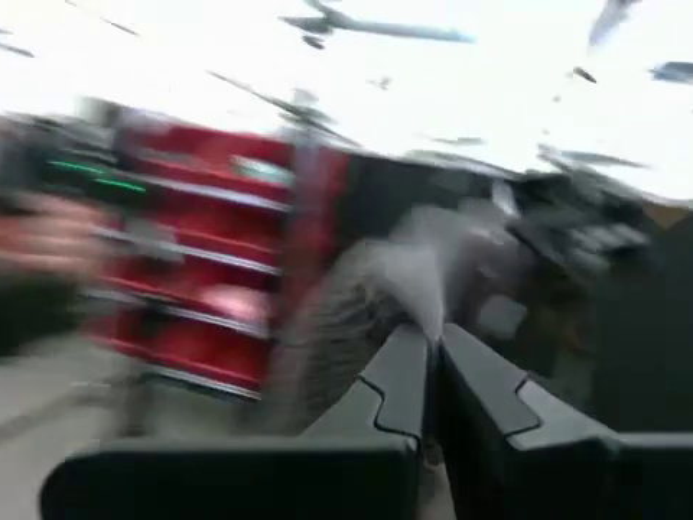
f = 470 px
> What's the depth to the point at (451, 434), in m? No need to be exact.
0.08
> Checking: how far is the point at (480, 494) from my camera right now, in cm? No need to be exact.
7
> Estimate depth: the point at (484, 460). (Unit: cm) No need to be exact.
6
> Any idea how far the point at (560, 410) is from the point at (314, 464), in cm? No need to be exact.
4
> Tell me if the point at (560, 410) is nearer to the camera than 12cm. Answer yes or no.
Yes.
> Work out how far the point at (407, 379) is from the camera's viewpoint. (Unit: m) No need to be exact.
0.07
